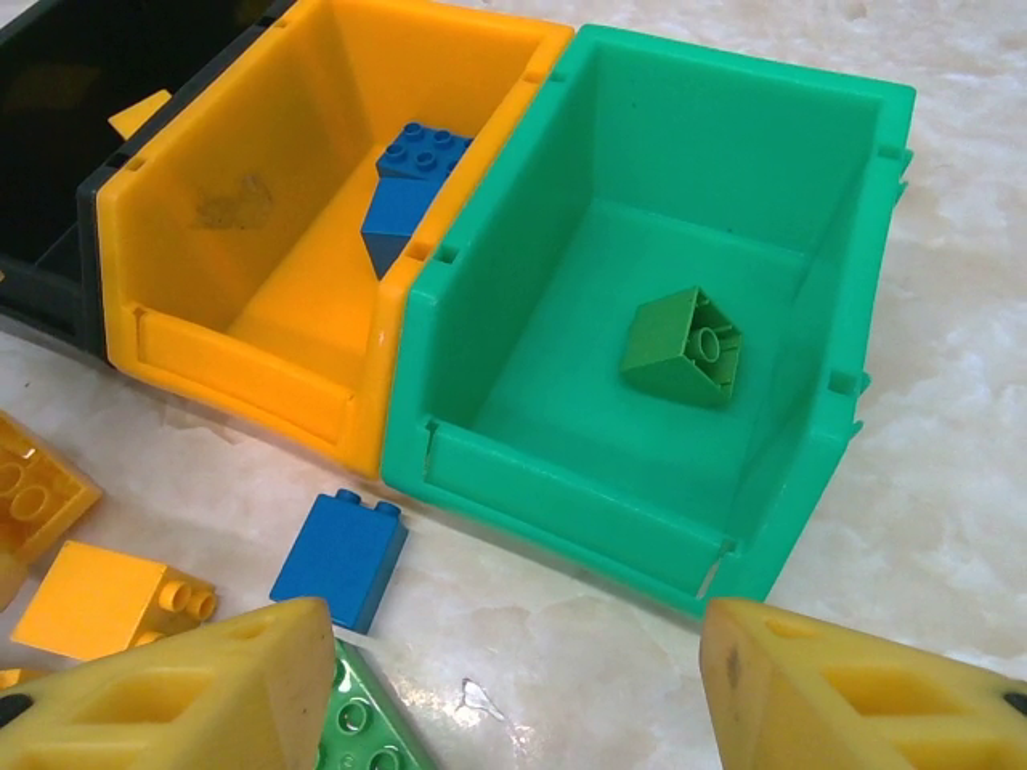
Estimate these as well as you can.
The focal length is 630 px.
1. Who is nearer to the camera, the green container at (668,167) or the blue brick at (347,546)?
The blue brick
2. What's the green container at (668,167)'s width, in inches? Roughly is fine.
Roughly 5 inches
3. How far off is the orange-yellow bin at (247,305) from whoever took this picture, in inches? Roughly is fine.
Roughly 11 inches
